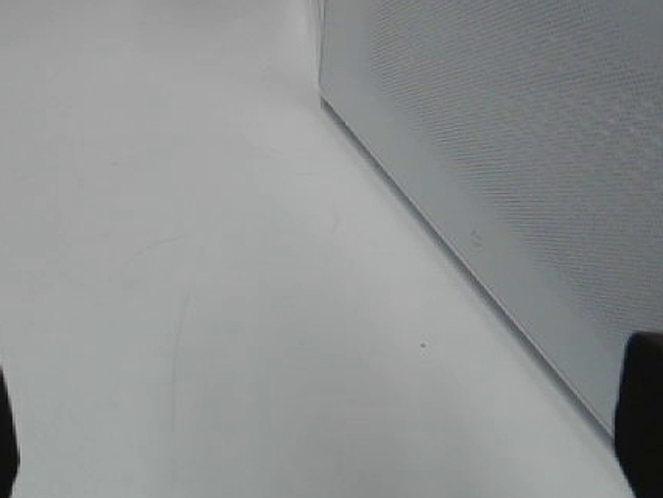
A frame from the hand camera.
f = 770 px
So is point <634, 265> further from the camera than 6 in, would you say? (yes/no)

Yes.

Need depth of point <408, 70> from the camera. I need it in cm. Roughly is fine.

44 cm.

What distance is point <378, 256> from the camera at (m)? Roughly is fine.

0.47 m.

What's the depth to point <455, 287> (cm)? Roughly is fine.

46 cm.

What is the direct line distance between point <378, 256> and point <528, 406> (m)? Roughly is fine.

0.13 m.

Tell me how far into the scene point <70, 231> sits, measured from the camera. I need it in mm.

473 mm.

